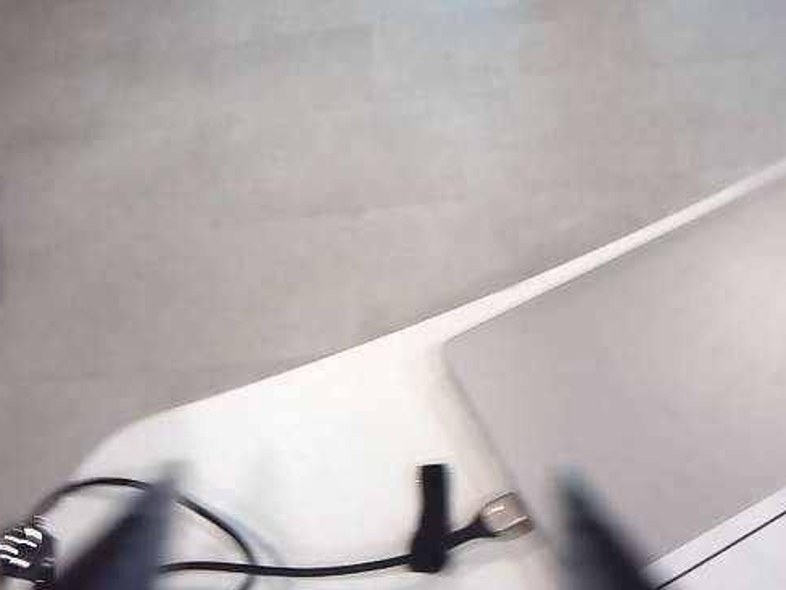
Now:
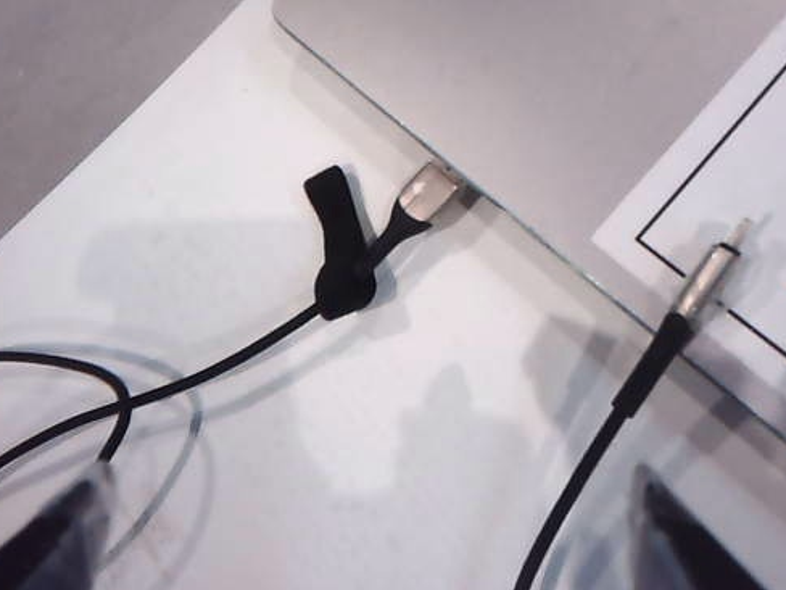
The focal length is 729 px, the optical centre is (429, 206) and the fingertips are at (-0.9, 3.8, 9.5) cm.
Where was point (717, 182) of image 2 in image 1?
[692, 589]
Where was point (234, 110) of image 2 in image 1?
[384, 393]
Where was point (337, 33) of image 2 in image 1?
[480, 384]
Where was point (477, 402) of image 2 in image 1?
out of view
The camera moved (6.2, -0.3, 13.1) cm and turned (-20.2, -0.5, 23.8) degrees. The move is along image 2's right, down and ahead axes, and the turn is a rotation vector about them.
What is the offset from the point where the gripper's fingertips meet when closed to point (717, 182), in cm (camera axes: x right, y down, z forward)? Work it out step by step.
Same point in image 1: (692, 589)
Lens distortion: small, but the parallax is too slight for a reliable depth
Depth by eye: about 17.3 cm
Right of the camera = (x - centre x) * depth / focal length = (717 - 429) * 17.3 / 729 = 6.8 cm
Down from the camera = (y - centre y) * depth / focal length = (182 - 206) * 17.3 / 729 = -0.6 cm
Offset = (right, down, depth) - fingertips = (6.8, -0.6, 17.3) - (-0.9, 3.8, 9.5) = (7.7, -4.4, 7.8) cm
Would the fingertips close on that exact spot? no
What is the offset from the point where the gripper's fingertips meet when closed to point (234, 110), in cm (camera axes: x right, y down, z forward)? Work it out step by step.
Same point in image 1: (384, 393)
Lens distortion: small
With the camera's turn undone = (384, 393) rotated by (20.2, 0.5, -23.8) degrees = (416, 140)
Shift in x = 416 - 234 = 182 px
Pixels from centre = 416 - 429 = -13 px
Depth = (focal length * move right - pixels from centre * move ahead) / shift = (729 * 6.2 - (-13) * 13.1) / 182 = (4519.8 - (-170.3)) / 182 = 4690.1 / 182 = 25.8 cm
Right of the camera = (x - centre x) * depth / focal length = (234 - 429) * 25.8 / 729 = -6.9 cm
Down from the camera = (y - centre y) * depth / focal length = (110 - 206) * 25.8 / 729 = -3.4 cm
Offset = (right, down, depth) - fingertips = (-6.9, -3.4, 25.8) - (-0.9, 3.8, 9.5) = (-6.0, -7.2, 16.3) cm
Would the fingertips close on that exact spot? no
